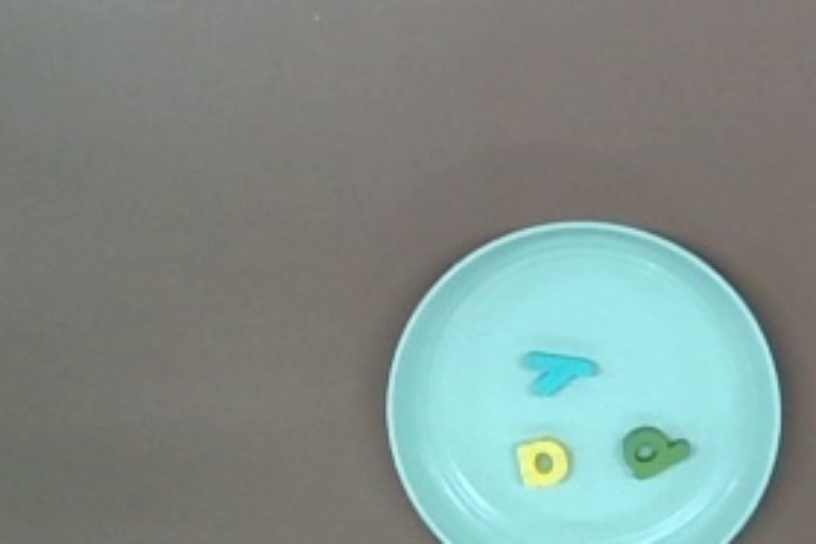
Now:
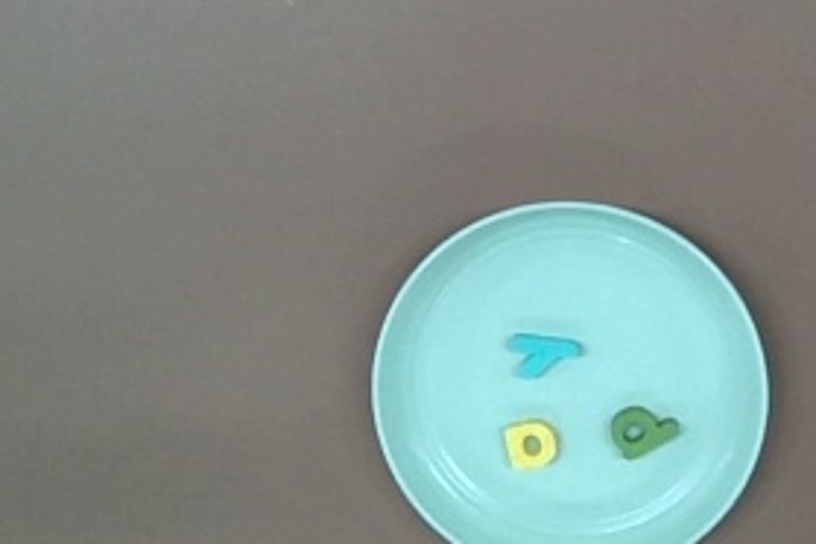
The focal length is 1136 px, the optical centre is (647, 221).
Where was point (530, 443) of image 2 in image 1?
[542, 460]
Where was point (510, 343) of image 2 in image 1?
[525, 361]
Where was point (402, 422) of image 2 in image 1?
[415, 437]
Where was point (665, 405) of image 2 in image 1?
[677, 425]
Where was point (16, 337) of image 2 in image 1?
[30, 343]
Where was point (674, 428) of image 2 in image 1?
[685, 449]
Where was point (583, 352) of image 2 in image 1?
[597, 371]
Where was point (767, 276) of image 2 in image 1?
[782, 299]
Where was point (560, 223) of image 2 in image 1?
[579, 243]
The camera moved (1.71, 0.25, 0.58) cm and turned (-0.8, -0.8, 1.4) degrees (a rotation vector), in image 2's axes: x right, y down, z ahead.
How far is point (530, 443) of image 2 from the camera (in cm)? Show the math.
Same point in image 1: (542, 460)
Lens distortion: small
Corrected for the turn = (542, 460) rotated by (0.8, 0.8, -1.4) degrees = (564, 446)
Parallax in x = 564 - 530 = 34 px
Pixels from centre = 564 - 647 = -83 px
Depth = (focal length × move right - pixels from centre × move ahead) / parallax = (1136 × 1.71 - (-83) × 0.58) / 34 = (1942.56 - (-48.14)) / 34 = 1990.7 / 34 = 58.6 cm
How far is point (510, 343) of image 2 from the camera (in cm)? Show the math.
Same point in image 1: (525, 361)
Lens distortion: small
Corrected for the turn = (525, 361) rotated by (0.8, 0.8, -1.4) degrees = (544, 347)
Parallax in x = 544 - 510 = 34 px
Pixels from centre = 544 - 647 = -103 px
Depth = (focal length × move right - pixels from centre × move ahead) / parallax = (1136 × 1.71 - (-103) × 0.58) / 34 = (1942.56 - (-59.74)) / 34 = 2002.3 / 34 = 58.9 cm
